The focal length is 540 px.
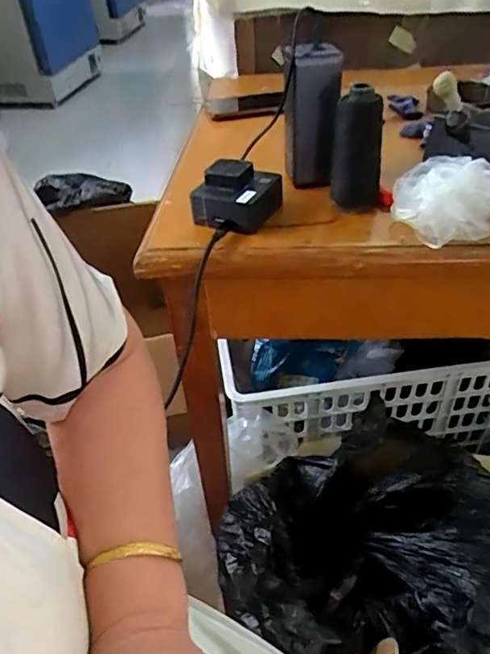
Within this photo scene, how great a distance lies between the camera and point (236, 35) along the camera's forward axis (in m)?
1.058

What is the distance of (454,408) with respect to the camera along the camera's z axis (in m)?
0.901

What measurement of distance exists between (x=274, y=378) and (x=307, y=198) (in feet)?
1.150

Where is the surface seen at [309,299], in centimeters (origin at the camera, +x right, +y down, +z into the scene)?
(6.7, -2.7, 56.5)

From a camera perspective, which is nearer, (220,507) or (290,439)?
(220,507)

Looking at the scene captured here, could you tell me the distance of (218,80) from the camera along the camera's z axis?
3.635ft

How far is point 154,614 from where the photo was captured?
295 mm

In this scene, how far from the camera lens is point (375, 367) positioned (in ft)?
2.945

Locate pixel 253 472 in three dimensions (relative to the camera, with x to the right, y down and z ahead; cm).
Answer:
(1.4, 22.8, 82.8)

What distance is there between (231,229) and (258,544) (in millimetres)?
342

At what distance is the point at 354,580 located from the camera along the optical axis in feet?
2.195

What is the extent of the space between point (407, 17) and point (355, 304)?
0.726m

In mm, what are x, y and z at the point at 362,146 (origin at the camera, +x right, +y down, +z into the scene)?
(120, -181, 578)

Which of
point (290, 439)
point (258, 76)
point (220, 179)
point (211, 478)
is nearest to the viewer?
point (220, 179)

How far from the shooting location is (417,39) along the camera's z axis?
3.622ft

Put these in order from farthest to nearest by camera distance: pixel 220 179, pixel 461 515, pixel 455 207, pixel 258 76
pixel 258 76 > pixel 461 515 > pixel 220 179 > pixel 455 207

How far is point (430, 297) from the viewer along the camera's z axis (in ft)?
1.751

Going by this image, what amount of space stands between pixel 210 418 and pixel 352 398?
0.269 metres

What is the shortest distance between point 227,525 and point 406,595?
0.776 feet

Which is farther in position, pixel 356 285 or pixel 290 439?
pixel 290 439

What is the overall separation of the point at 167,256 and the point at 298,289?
0.134 meters

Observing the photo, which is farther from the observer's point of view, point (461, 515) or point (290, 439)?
point (290, 439)

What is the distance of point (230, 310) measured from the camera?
592 millimetres
